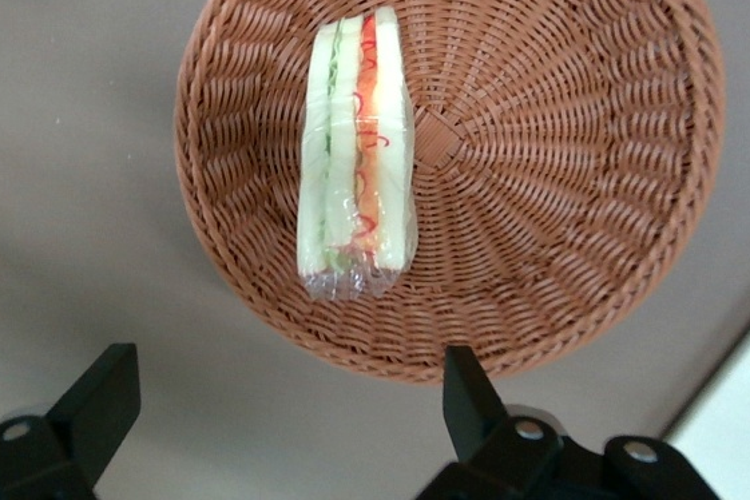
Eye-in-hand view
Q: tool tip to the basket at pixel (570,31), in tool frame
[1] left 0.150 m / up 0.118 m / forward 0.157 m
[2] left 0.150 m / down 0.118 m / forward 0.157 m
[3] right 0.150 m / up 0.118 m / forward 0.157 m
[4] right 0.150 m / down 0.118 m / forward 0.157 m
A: [3] right 0.150 m / up 0.118 m / forward 0.157 m
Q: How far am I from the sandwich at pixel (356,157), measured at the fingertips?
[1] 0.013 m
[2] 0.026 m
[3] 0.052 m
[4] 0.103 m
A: [4] 0.103 m
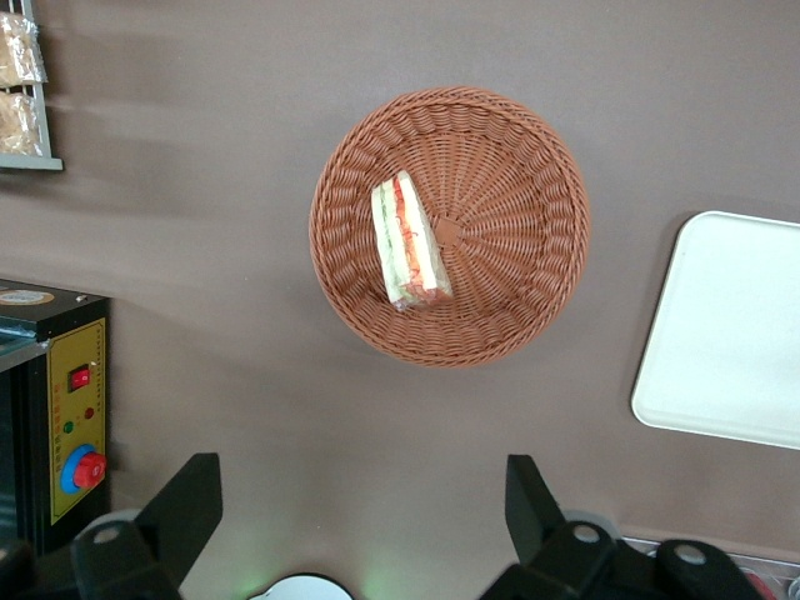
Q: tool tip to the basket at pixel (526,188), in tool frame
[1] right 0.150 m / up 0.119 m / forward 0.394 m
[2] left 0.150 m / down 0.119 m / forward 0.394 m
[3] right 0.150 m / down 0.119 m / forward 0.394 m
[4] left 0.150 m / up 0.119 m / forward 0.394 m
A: [1] right 0.150 m / up 0.119 m / forward 0.394 m
